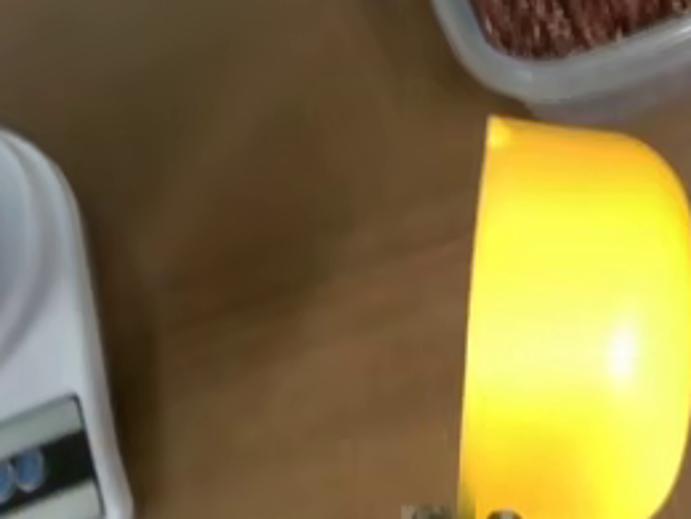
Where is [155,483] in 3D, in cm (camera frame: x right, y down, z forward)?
(-7.8, 9.4, 38.3)

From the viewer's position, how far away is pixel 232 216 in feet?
1.357

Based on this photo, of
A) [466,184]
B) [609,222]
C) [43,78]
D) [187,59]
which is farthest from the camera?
[43,78]

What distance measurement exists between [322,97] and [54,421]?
0.185 meters

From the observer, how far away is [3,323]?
1.304ft

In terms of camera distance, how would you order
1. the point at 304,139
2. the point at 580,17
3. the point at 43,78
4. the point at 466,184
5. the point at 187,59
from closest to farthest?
1. the point at 580,17
2. the point at 466,184
3. the point at 304,139
4. the point at 187,59
5. the point at 43,78

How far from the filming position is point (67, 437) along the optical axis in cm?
38.2

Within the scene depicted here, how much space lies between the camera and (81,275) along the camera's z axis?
0.411 metres

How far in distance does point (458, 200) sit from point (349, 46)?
103 mm

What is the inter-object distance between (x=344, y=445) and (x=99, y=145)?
206 mm

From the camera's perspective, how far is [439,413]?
1.141 feet

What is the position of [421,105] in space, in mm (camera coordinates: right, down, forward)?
(36, -71, 398)

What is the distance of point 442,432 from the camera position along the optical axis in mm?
345

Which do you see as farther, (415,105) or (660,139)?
(415,105)

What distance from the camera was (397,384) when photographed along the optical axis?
358 mm

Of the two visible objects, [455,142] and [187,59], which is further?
[187,59]

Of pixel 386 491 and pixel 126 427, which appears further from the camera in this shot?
pixel 126 427

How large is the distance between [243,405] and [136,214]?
0.114 m

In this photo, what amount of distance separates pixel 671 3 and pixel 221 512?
0.273m

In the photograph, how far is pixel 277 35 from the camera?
0.441 metres

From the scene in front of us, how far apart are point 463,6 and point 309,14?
0.441ft

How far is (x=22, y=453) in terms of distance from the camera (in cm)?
38.7

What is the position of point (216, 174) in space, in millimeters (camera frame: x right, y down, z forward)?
(-59, -41, 424)
